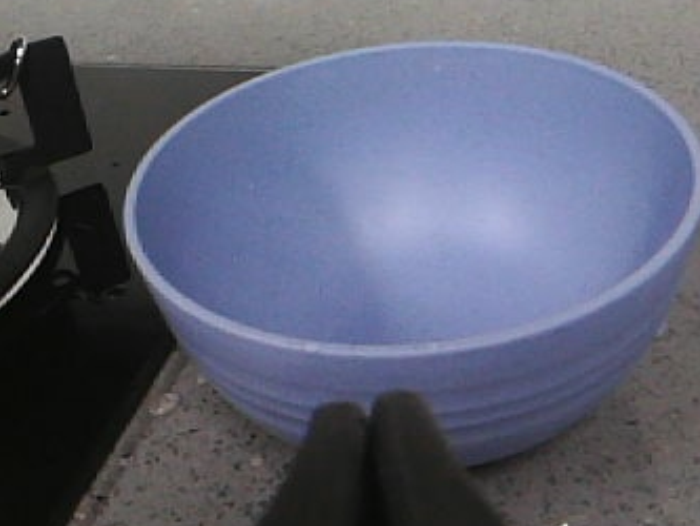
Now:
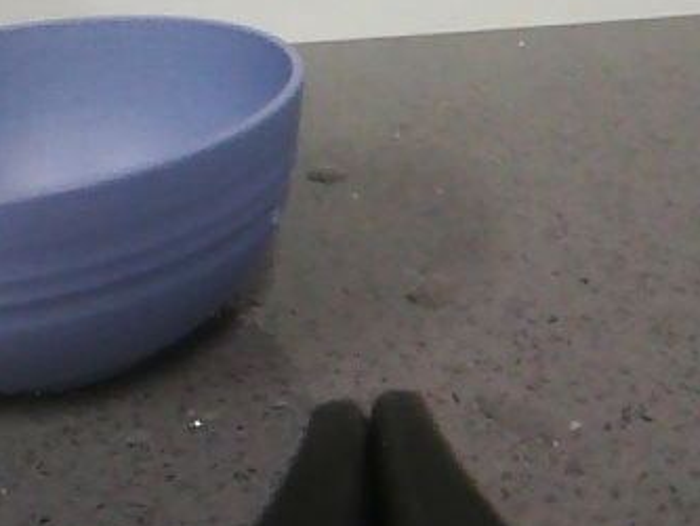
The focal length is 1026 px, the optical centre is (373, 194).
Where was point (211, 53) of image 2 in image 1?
[584, 97]
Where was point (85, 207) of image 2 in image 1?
[499, 366]
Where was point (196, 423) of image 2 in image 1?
out of view
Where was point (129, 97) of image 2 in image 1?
[490, 127]
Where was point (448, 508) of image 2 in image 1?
on the gripper
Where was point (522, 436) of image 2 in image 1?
out of view
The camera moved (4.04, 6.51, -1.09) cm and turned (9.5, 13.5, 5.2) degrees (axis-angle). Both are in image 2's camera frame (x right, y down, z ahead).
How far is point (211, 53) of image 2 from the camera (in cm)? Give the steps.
Match in image 1: (584, 97)
Lens distortion: small
Corrected for the turn = (584, 97) rotated by (-9.5, -13.5, -5.2) degrees = (337, 261)
Disparity in y = 261 − 53 = 208 px
Pixels from centre = 261 − 194 = 67 px
Depth = (focal length × move down − pixels from centre × move ahead) / disparity = (1026 × 6.51 − 67 × (-1.09)) / 208 = (6679.26 − (-73.03)) / 208 = 6752.29 / 208 = 32.5 cm
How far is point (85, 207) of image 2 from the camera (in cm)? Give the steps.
Match in image 1: (499, 366)
Lens distortion: small
Corrected for the turn = (499, 366) rotated by (-9.5, -13.5, -5.2) degrees = (280, 546)
Disparity in y = 546 − 207 = 339 px
Pixels from centre = 546 − 194 = 352 px
Depth = (focal length × move down − pixels from centre × move ahead) / disparity = (1026 × 6.51 − 352 × (-1.09)) / 339 = (6679.26 − (-383.68)) / 339 = 7062.94 / 339 = 20.8 cm
